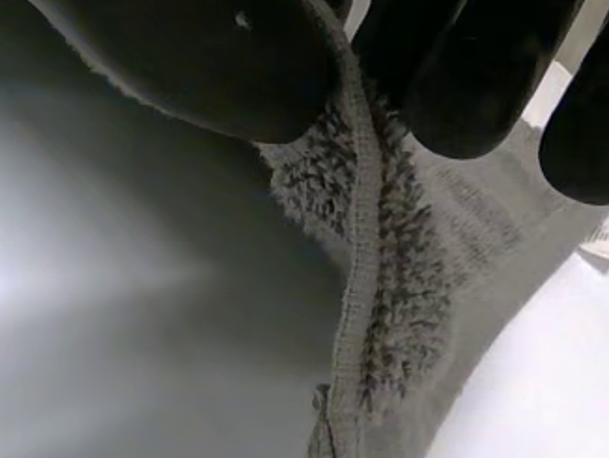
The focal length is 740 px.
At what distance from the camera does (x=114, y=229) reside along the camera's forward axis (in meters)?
0.202

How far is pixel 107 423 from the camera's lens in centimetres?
16.5

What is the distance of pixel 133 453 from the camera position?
0.538 feet

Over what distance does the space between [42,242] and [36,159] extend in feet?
0.093

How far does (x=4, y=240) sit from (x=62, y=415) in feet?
0.153

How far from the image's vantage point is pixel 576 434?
0.837ft

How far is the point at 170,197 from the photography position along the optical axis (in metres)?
0.221

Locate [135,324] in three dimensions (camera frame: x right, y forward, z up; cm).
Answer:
(-4.1, 18.5, -2.3)

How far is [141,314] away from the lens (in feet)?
0.617

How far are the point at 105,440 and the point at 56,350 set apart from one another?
2.3 centimetres

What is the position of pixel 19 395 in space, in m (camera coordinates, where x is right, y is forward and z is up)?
(-0.059, 0.159, -0.034)

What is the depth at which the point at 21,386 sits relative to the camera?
0.160 metres

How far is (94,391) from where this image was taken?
169 mm

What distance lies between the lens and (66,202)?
0.654 feet

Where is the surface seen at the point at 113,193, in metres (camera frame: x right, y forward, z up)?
(-0.053, 0.210, 0.010)

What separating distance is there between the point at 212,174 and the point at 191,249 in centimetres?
3.5
